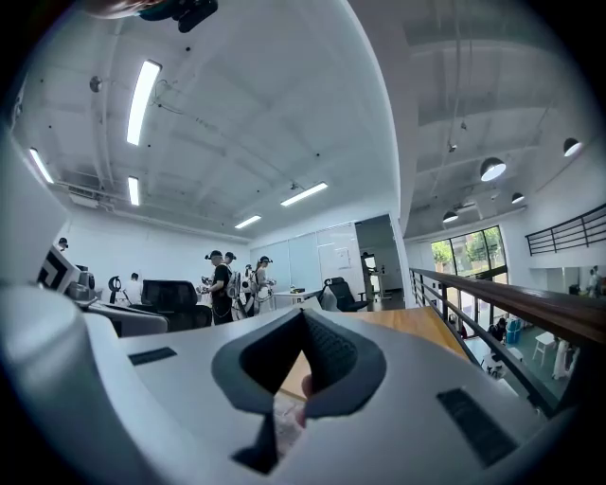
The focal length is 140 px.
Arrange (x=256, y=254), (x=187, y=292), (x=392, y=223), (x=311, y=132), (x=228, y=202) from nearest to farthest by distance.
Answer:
(x=187, y=292) < (x=311, y=132) < (x=392, y=223) < (x=228, y=202) < (x=256, y=254)

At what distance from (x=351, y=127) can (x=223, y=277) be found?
3.442 meters

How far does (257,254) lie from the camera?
214.12 inches

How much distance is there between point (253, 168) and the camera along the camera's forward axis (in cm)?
315.6

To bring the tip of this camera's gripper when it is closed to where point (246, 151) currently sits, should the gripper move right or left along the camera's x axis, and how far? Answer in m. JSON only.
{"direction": "left", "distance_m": 1.205}

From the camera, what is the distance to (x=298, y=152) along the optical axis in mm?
2839

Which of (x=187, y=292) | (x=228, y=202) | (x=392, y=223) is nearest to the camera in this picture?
(x=187, y=292)

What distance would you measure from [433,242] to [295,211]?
557.6cm

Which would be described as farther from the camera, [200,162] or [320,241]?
[320,241]

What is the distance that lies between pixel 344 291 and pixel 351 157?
311.3 centimetres

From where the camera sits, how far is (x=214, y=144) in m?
2.309

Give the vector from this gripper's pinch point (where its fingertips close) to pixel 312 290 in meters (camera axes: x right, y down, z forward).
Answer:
(0.252, 1.320, 3.452)

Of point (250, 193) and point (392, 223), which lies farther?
point (250, 193)

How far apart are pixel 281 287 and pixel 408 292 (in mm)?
3555

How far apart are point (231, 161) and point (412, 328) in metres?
3.910

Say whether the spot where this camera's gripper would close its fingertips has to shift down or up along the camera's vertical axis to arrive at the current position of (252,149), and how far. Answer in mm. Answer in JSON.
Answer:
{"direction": "up", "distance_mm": 1917}

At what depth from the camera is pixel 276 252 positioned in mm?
4843

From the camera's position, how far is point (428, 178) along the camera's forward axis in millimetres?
3130

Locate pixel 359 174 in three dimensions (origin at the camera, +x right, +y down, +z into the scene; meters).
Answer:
(1.517, -1.707, 3.538)

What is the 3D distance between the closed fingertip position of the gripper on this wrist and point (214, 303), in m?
2.261

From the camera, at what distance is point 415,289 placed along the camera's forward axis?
281.9 cm

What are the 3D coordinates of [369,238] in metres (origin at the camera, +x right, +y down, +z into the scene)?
(2.883, 0.030, 5.854)

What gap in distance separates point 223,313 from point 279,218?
374.2cm

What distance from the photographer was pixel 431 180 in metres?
3.182

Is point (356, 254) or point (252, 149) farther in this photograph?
point (356, 254)

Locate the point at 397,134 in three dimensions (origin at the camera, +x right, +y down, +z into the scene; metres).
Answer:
(0.780, -0.854, 0.902)

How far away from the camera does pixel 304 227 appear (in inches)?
171.84
